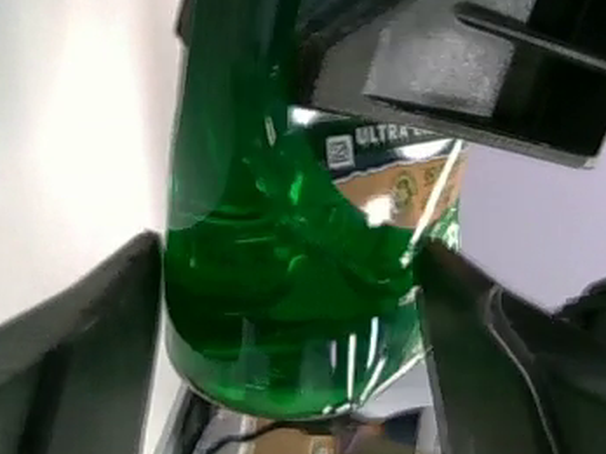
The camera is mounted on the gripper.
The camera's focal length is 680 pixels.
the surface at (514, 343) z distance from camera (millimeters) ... 88
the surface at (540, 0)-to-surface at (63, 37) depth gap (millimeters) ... 78
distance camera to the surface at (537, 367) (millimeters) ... 78
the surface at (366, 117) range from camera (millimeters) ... 131
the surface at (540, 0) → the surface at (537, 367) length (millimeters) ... 103
